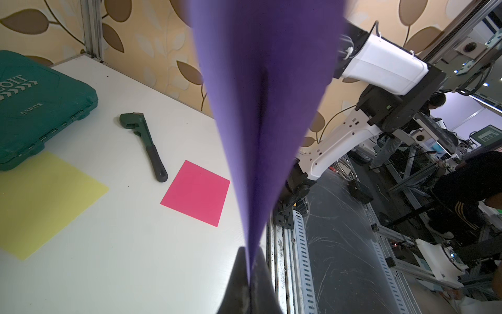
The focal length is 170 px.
> Judging by the image, how wide do you think the pink paper at (196, 194) is? Answer in centimeters. Round it.
14 cm
